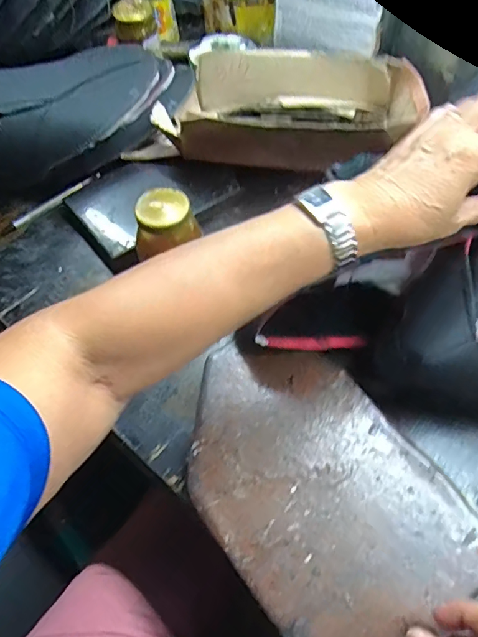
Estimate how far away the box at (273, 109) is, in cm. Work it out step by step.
Endpoints: (157, 104), (422, 120)
True size ≈ 34.0 cm
Apparent size = √((422 - 157)² + (120 - 104)²) = 265 px
Focal length ≈ 470 px
Depth = focal length × true size / apparent size = 470 × 34.0 / 265 = 60.3 cm
